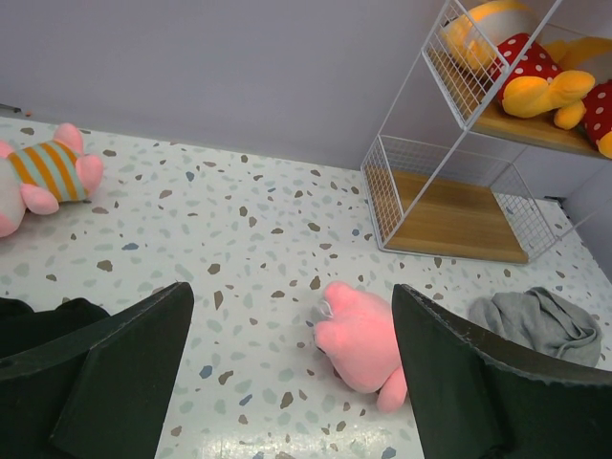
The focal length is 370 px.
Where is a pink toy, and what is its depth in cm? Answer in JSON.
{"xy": [356, 338], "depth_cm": 40.4}
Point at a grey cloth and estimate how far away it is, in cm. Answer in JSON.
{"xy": [536, 319], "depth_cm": 53.2}
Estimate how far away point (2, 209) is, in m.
0.396
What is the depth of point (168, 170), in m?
0.576
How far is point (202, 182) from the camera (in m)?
0.581
